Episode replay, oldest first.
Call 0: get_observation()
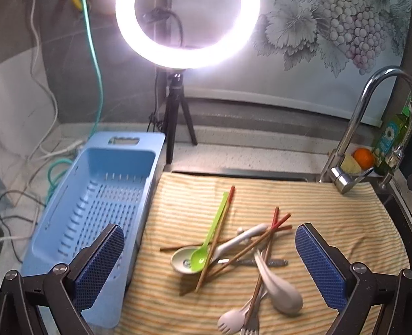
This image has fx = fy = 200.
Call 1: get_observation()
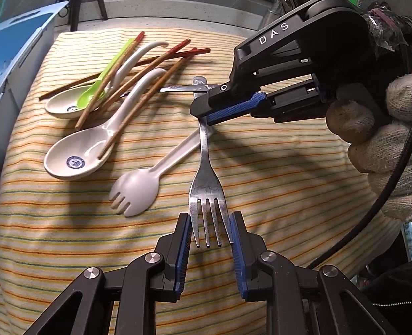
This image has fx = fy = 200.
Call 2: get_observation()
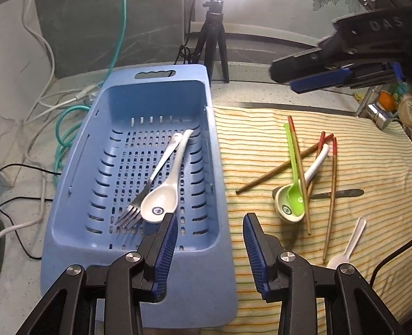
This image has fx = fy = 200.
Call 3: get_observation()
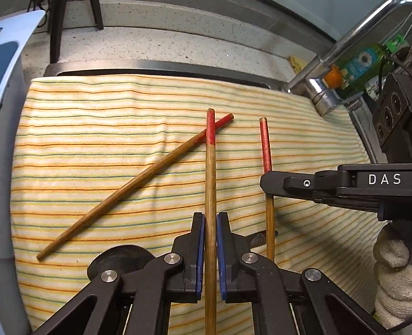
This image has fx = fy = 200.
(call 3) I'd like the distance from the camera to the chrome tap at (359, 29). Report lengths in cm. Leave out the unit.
18.4
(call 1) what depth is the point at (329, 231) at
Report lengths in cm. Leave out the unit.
16.2
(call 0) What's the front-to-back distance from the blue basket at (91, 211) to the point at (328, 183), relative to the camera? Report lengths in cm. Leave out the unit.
5.8
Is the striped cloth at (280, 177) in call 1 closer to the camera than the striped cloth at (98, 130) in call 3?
no
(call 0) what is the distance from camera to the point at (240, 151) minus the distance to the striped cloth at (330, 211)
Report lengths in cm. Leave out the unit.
19.0
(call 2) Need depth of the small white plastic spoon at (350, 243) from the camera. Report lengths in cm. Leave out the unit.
19.7
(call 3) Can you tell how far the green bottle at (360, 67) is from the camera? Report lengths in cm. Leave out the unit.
38.1
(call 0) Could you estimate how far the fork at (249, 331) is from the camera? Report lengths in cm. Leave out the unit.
20.1
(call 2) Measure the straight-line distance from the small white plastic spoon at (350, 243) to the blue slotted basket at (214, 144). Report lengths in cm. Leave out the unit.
21.1
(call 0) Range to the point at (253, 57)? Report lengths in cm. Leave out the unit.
46.0
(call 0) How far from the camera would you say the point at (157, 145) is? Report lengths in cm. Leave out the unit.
40.9
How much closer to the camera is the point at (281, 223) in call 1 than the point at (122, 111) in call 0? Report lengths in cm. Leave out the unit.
35.8
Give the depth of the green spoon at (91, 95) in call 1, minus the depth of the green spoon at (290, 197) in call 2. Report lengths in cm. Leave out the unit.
-6.5
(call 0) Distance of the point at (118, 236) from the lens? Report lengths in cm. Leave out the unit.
10.1
